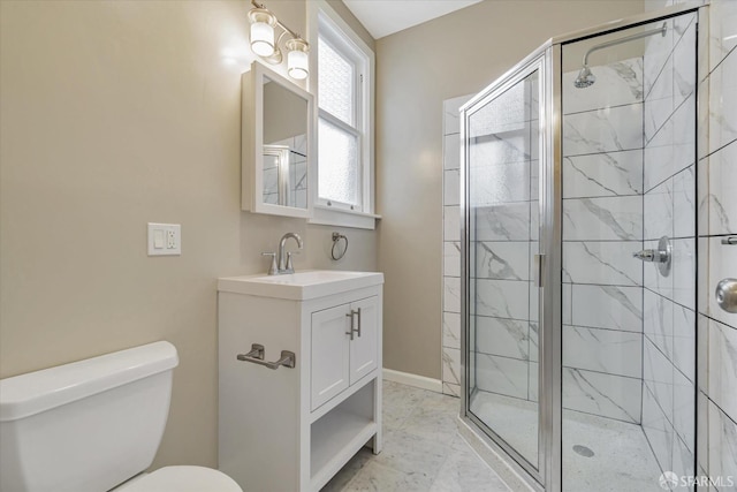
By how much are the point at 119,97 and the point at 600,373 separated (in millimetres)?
2401

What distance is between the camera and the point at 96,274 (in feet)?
3.35

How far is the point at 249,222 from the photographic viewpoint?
5.04 feet

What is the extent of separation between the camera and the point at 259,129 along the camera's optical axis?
1468 mm

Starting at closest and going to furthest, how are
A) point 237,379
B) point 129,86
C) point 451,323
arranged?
point 129,86
point 237,379
point 451,323

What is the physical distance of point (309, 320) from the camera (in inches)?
46.6

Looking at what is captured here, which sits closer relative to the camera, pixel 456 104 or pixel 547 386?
pixel 547 386

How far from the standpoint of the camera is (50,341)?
0.93 metres

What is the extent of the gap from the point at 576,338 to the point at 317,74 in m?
2.03

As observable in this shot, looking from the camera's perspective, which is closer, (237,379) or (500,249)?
(237,379)

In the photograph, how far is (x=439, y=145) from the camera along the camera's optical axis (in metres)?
2.40

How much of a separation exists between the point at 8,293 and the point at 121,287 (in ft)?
0.84

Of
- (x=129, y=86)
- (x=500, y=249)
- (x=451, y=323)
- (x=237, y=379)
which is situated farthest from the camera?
(x=451, y=323)

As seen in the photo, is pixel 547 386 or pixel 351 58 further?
pixel 351 58

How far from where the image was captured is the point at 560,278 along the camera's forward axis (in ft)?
4.46

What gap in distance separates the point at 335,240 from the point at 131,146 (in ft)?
4.10

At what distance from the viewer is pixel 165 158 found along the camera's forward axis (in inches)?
47.4

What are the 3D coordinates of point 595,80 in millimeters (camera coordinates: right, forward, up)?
(1097, 1559, 800)

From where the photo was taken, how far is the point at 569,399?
140 cm

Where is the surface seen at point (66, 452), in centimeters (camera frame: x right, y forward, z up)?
(-75, 80, -51)

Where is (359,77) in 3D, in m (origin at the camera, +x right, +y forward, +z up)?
(-0.07, 2.59, 1.35)

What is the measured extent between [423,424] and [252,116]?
192 cm

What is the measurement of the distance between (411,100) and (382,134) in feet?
1.09
